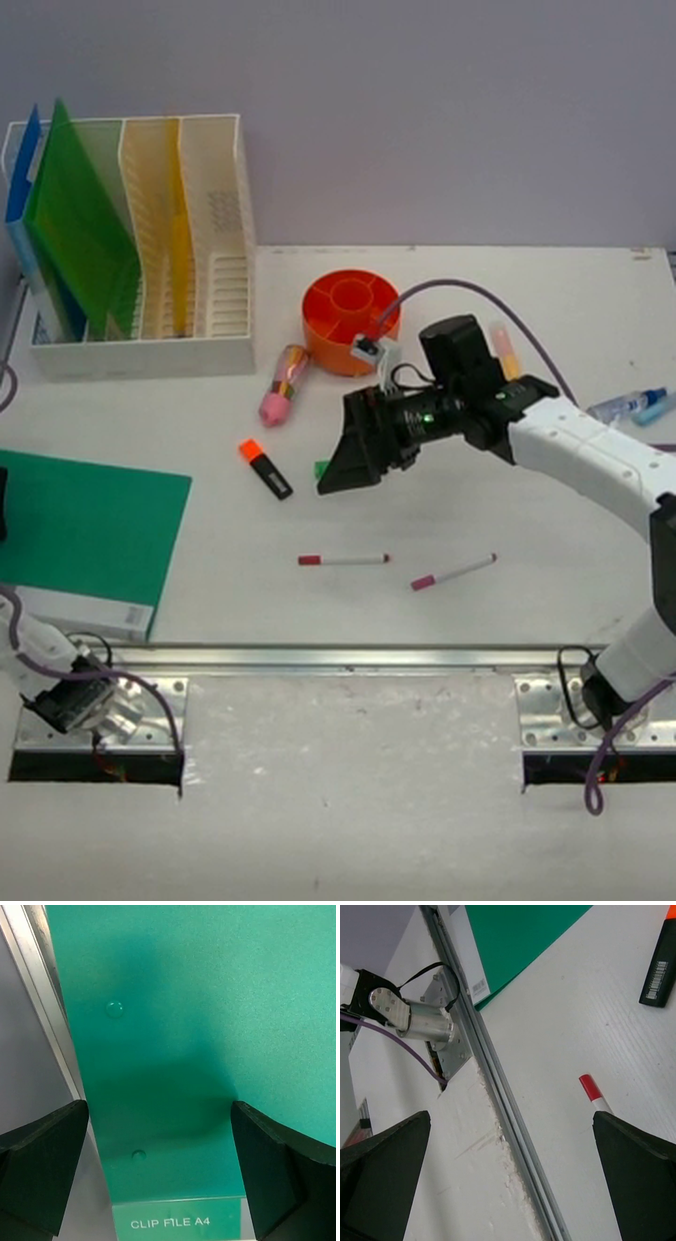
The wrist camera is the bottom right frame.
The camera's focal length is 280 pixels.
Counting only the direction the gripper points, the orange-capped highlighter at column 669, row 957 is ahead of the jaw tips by 149 mm.
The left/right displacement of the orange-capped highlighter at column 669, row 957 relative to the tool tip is 137 mm right.
